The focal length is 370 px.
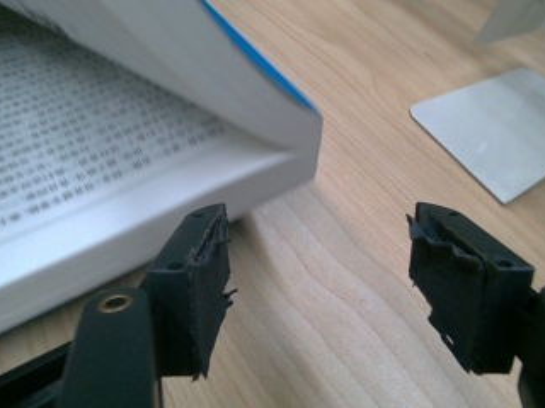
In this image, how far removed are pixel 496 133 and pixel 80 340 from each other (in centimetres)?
25.2

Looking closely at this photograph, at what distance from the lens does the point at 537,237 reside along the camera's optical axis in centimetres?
18.7

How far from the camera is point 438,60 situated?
27.2 centimetres

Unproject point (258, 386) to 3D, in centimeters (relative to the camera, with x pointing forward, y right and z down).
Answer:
(13.3, -0.5, 6.6)

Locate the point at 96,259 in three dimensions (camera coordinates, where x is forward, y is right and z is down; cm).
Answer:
(12.1, -5.6, 1.8)

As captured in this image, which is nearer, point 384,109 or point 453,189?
point 453,189

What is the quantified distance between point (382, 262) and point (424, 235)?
0.269ft

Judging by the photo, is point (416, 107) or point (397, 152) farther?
point (416, 107)

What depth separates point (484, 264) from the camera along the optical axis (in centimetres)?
6.8

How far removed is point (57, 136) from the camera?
14.4cm

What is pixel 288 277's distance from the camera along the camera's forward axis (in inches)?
6.24

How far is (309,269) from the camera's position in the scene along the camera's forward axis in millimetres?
162

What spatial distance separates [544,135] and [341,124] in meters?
0.14

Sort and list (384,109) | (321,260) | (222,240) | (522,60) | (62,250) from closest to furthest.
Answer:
(222,240), (62,250), (321,260), (384,109), (522,60)

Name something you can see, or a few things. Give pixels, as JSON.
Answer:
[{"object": "open book", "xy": [97, 128]}]

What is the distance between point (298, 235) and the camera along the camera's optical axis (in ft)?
0.56

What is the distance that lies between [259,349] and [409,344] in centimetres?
6.1

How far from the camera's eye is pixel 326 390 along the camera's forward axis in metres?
0.14
